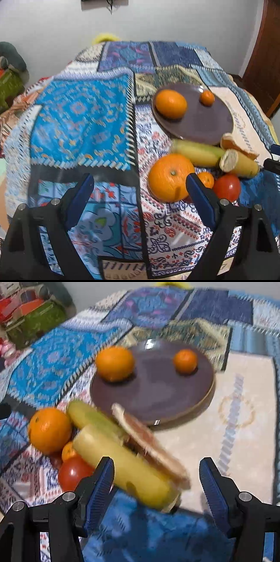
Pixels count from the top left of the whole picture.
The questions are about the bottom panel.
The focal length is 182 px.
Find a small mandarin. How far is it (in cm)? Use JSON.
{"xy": [186, 360], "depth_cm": 25.9}
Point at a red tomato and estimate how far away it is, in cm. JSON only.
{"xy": [73, 472], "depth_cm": 15.9}
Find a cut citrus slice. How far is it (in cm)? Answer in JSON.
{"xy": [152, 445], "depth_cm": 17.9}
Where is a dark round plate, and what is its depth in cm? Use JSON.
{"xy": [158, 393], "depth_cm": 26.3}
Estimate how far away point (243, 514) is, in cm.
6.4
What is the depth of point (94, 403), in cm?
25.0
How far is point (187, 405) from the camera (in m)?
0.230
